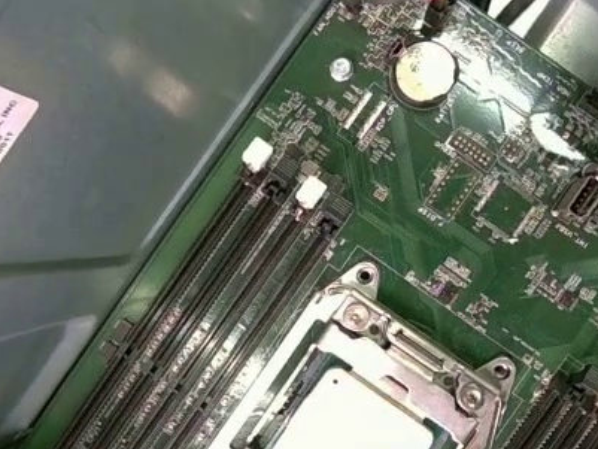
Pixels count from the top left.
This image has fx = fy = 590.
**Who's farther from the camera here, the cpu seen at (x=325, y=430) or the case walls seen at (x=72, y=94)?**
The cpu

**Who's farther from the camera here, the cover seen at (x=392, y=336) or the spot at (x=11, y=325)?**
The cover seen at (x=392, y=336)

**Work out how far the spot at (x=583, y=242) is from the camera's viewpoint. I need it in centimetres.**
Approximately 19.0 centimetres

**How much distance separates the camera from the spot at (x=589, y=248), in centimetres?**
Approximately 19.0 centimetres

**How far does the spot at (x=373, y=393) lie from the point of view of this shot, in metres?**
Approximately 0.188 metres

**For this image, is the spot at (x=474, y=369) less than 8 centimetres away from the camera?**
Nope

